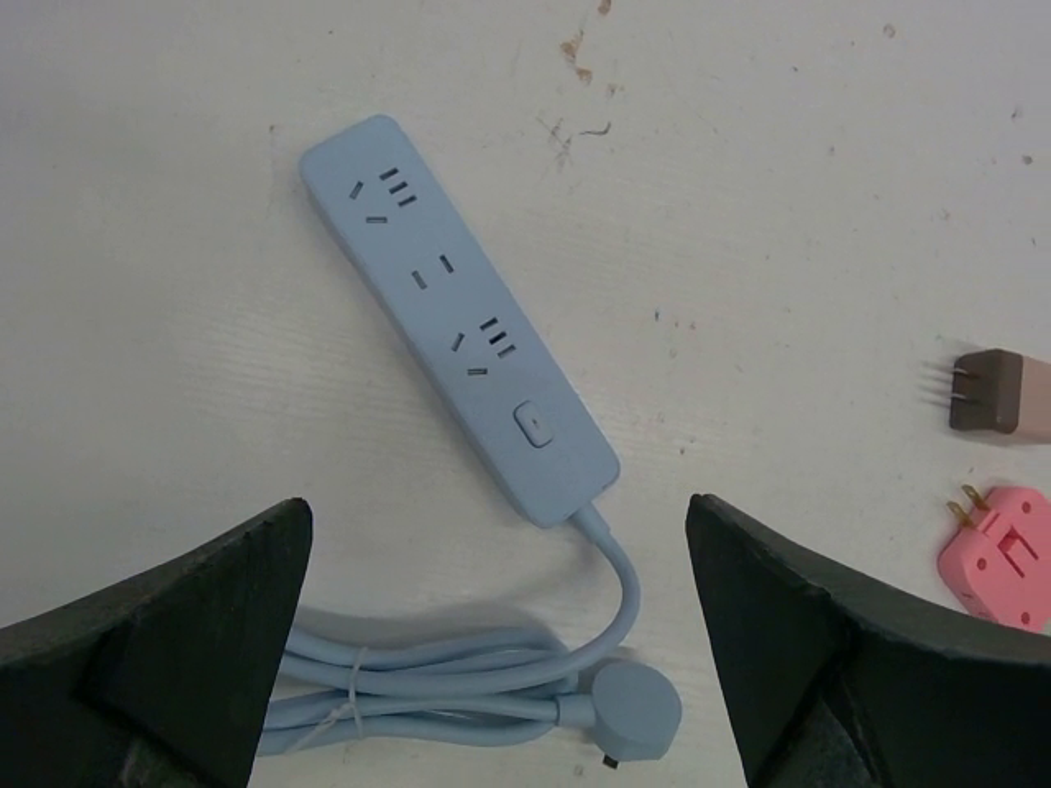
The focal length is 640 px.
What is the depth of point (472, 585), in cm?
26.5
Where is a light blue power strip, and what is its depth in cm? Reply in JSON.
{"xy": [498, 688], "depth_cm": 23.1}
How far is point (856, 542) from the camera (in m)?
0.307
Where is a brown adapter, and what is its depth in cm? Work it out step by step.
Position in the image: (1002, 386)
Edges: (999, 433), (1006, 349)
Span in pixels = √((1006 - 999)² + (433 - 349)²) = 84 px
Actual span ≈ 4.1 cm
Depth = focal length · actual span / span in pixels = 640 · 4.1 / 84 = 31.2 cm
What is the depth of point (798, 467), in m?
0.304
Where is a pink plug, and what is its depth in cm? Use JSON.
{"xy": [994, 565], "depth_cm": 30.5}
